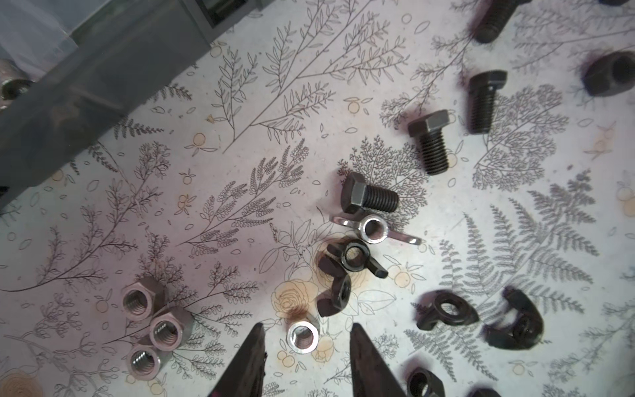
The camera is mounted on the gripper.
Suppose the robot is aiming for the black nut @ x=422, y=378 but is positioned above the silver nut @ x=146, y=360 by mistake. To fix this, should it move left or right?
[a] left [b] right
[b] right
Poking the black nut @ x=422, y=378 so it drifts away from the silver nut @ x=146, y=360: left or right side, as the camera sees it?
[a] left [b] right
[a] left
